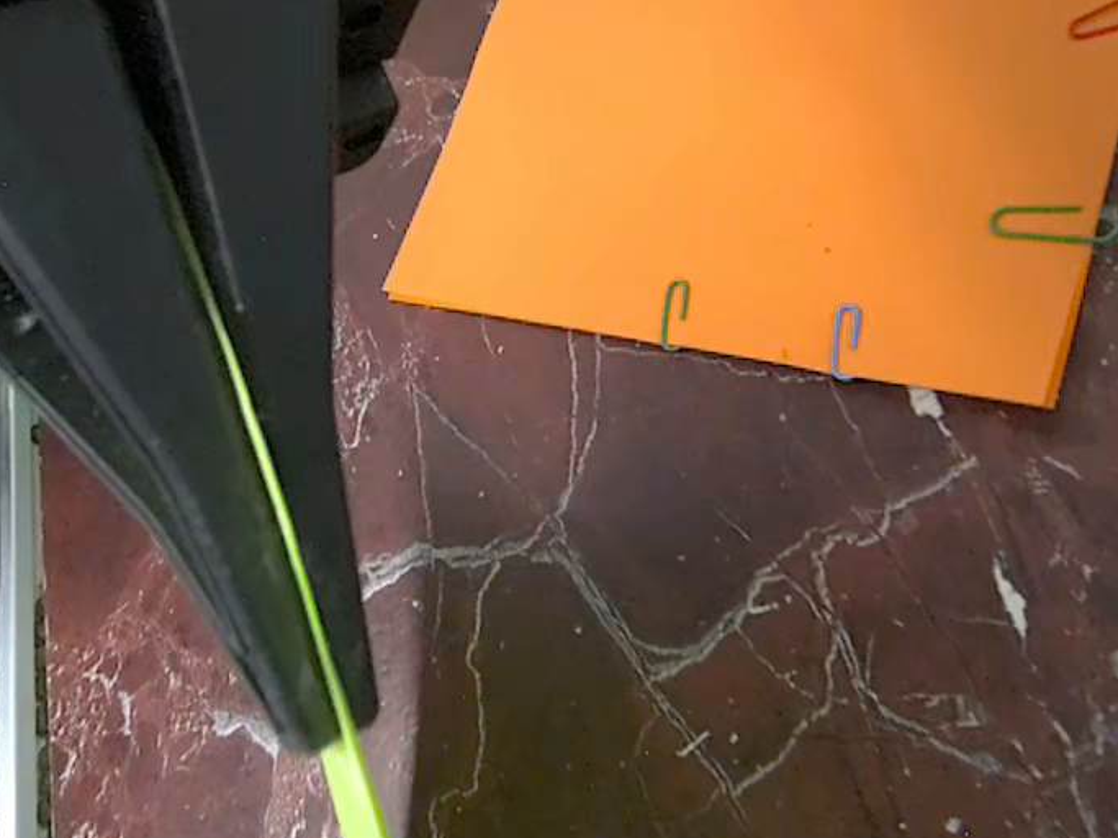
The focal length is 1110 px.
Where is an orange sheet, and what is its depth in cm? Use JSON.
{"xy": [760, 103], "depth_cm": 33.9}
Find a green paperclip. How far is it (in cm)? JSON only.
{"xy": [1110, 226], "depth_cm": 27.0}
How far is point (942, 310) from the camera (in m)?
0.280
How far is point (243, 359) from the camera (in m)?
0.117
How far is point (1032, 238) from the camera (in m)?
0.275
